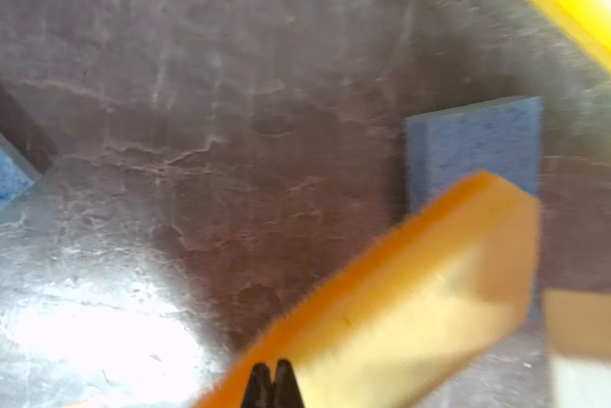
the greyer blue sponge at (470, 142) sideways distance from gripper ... 9.5 centimeters to the right
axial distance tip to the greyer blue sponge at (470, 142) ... 10.0 centimeters
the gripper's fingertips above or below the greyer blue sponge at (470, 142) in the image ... below
